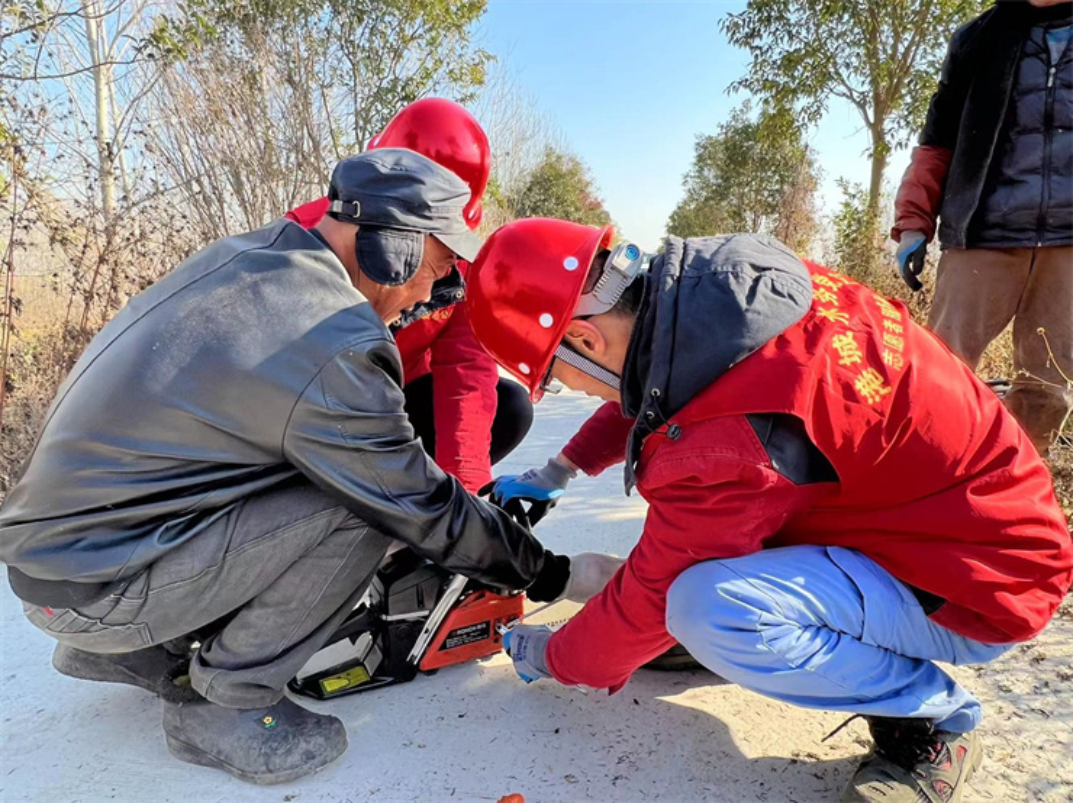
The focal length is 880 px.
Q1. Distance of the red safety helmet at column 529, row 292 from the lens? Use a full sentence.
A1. The red safety helmet at column 529, row 292 has a depth from the camera of 1.281 meters.

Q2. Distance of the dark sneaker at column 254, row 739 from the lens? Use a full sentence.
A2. The dark sneaker at column 254, row 739 has a depth from the camera of 1.360 meters.

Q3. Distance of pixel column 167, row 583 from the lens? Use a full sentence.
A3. Pixel column 167, row 583 has a depth from the camera of 1.260 meters.

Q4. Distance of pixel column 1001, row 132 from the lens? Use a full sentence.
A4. Pixel column 1001, row 132 has a depth from the camera of 2.029 meters.

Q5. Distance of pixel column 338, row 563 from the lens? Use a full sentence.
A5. Pixel column 338, row 563 has a depth from the camera of 1.342 meters.

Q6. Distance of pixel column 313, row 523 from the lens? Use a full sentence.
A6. Pixel column 313, row 523 has a depth from the camera of 1.305 meters.

